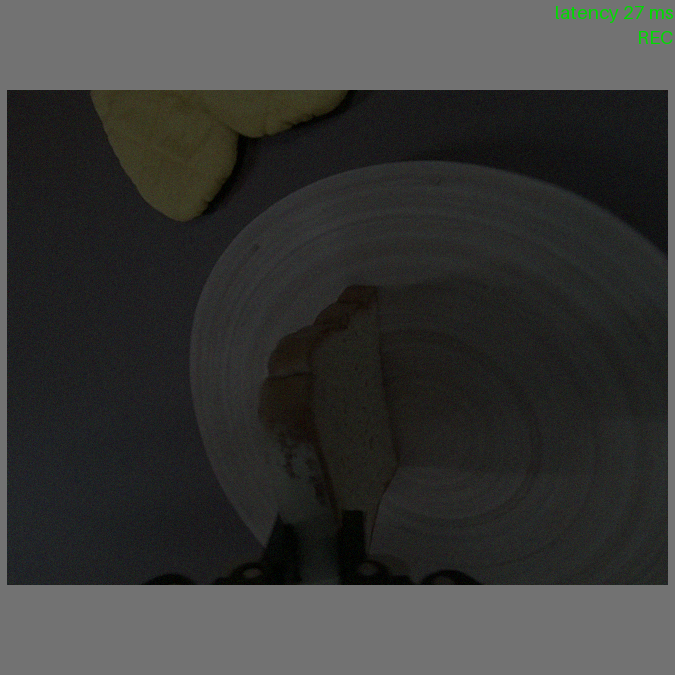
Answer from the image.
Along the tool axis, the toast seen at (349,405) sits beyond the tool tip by 0.014 meters.
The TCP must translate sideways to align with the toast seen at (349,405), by 0.011 meters right.
